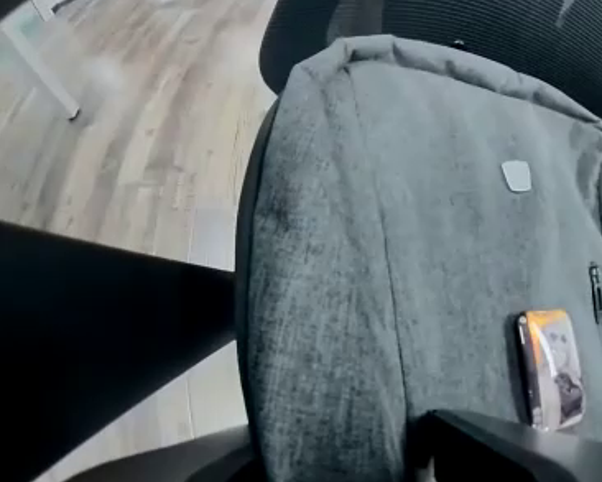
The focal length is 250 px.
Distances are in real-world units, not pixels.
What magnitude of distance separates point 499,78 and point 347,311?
19.9 centimetres

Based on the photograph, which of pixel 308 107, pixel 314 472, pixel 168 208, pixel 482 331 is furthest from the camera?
pixel 168 208

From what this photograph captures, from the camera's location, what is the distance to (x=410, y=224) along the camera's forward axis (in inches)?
4.39

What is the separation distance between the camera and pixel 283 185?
0.328ft

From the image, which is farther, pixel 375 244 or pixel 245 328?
pixel 375 244

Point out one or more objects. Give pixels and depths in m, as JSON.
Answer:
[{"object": "bag", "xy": [431, 244], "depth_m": 0.108}]

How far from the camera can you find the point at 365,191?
11.4 centimetres

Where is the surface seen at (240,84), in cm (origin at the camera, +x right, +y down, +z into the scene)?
(-23.7, -55.7, 87.7)

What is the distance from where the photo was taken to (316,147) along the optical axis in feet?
0.35

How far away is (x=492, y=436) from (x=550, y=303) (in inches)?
3.96

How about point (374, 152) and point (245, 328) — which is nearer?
point (245, 328)

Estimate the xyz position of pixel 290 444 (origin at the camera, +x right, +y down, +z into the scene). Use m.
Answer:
(-0.007, 0.060, 0.061)

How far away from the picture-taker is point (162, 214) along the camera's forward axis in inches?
28.55

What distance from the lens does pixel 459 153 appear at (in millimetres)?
120

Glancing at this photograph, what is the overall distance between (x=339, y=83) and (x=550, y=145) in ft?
0.48

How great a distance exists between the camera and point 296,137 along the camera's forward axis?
109 millimetres

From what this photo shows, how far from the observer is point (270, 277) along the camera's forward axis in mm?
86

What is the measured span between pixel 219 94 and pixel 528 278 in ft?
3.36
